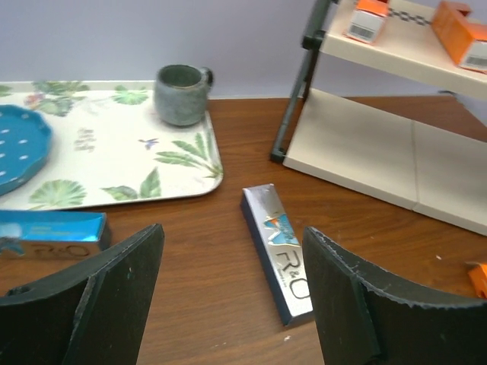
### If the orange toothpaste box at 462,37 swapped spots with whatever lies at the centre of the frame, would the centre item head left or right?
Right

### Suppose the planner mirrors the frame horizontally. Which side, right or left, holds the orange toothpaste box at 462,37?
Left

